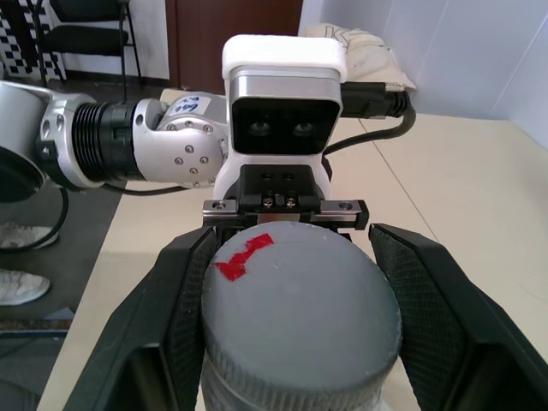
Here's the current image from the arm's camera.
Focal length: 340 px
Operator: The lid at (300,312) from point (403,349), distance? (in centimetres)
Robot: Roughly 2.9cm.
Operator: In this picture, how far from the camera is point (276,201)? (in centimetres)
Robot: Roughly 14.8cm.
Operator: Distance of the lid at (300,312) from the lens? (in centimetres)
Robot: Roughly 7.4cm.
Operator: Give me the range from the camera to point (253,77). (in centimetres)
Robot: Roughly 12.1cm.
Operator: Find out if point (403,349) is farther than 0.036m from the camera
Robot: Yes.
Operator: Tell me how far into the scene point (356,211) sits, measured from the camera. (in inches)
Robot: Roughly 6.1in.
